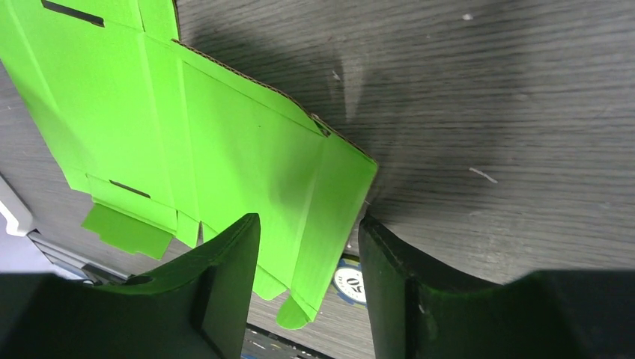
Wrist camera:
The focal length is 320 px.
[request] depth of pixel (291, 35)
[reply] Around 0.115 m
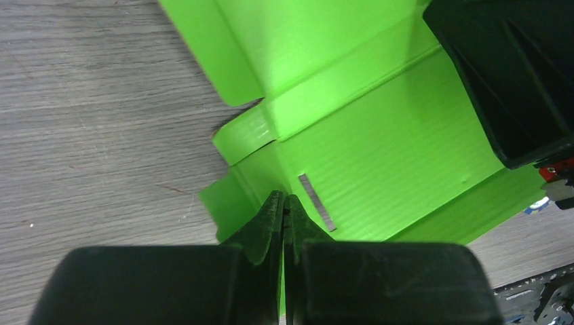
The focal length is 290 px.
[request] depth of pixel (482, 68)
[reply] Around 0.121 m
